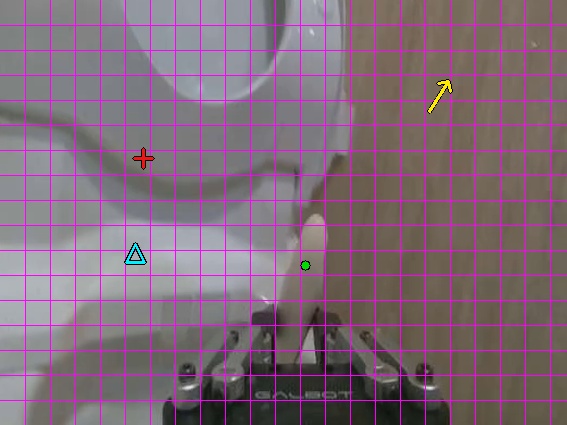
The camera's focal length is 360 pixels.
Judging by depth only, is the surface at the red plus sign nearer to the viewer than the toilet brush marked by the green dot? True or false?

false

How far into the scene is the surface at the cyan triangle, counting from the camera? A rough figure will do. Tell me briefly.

Maybe 0.35 metres.

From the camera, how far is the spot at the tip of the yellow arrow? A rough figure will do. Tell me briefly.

Roughly 0.68 metres.

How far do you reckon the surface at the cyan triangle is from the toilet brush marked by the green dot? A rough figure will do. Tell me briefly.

approx 0.24 metres

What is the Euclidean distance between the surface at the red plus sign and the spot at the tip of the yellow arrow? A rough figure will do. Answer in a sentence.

My estimate is 0.59 metres.

